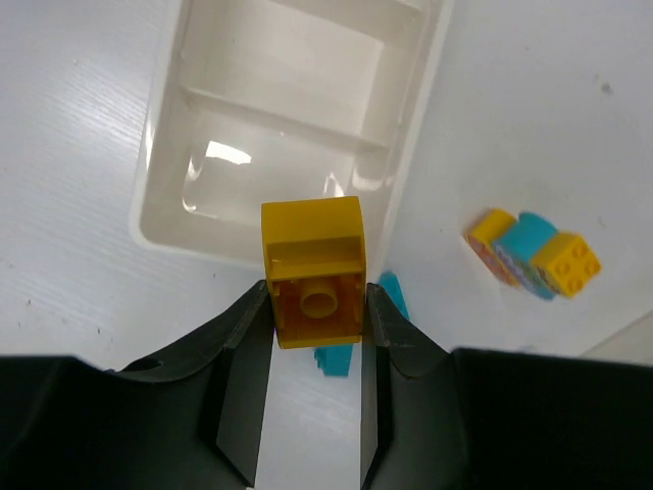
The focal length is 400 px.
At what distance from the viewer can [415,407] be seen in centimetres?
4.7

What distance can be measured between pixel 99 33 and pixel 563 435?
0.338 m

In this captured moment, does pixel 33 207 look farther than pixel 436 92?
No

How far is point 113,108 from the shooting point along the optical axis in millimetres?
280

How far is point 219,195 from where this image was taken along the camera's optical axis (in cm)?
30.2

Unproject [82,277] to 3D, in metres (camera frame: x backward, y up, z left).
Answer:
(-0.294, -0.021, 0.181)

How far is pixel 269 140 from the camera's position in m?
0.303

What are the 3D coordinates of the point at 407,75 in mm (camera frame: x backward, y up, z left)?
(-245, 107, -50)

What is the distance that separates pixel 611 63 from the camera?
0.347 metres

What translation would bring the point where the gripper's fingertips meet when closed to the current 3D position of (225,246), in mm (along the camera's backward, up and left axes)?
(-93, 18, 55)

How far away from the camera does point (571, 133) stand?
1.151ft

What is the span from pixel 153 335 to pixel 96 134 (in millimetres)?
154

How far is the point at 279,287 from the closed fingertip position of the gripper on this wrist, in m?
0.016

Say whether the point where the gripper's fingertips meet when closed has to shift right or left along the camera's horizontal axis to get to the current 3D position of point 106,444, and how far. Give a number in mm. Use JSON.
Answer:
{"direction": "left", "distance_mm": 20}

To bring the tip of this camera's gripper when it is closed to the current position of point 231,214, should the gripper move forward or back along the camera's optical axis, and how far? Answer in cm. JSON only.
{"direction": "forward", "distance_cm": 15.5}

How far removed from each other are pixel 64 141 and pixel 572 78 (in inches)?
16.07

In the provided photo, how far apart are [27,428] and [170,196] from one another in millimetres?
269

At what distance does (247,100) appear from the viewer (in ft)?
0.968

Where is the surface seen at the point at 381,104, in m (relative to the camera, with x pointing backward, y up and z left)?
(-0.286, 0.103, -0.039)

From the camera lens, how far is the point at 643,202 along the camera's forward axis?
37.6 cm

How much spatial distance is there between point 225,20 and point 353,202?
224mm

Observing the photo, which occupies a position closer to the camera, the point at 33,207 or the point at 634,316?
the point at 33,207

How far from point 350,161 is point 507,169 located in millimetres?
141

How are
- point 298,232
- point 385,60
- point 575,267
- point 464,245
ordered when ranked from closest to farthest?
point 298,232 < point 575,267 < point 385,60 < point 464,245

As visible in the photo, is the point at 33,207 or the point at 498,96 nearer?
the point at 33,207

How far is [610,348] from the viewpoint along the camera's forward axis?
381mm

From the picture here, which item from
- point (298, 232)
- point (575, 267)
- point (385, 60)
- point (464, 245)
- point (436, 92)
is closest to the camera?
point (298, 232)
